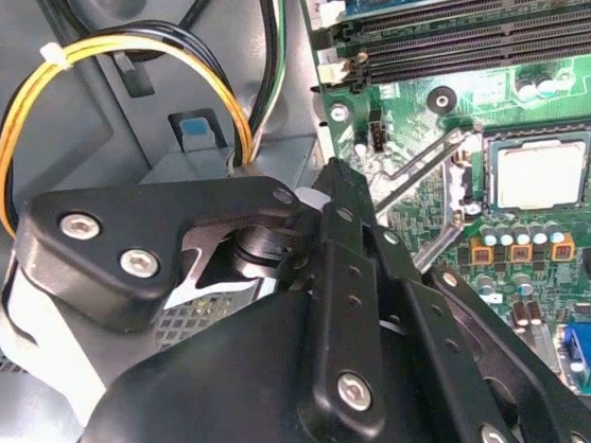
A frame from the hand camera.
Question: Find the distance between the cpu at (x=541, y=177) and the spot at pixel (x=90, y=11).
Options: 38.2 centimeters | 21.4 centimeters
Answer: 21.4 centimeters

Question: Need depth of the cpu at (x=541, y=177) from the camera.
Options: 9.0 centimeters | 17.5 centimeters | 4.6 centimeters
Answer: 17.5 centimeters

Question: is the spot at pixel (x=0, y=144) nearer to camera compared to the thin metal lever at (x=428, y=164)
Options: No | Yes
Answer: Yes

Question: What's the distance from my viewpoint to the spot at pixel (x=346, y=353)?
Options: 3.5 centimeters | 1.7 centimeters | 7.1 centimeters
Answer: 7.1 centimeters

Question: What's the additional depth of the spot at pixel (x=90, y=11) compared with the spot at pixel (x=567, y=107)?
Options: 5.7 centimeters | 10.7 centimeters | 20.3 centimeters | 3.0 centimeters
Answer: 3.0 centimeters

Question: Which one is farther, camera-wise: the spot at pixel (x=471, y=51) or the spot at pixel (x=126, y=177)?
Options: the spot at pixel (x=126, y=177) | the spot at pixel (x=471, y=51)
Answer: the spot at pixel (x=126, y=177)

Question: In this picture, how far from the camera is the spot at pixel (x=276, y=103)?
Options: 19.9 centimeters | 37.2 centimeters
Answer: 19.9 centimeters

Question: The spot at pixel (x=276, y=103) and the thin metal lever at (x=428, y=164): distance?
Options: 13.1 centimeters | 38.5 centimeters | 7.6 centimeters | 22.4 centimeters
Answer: 7.6 centimeters

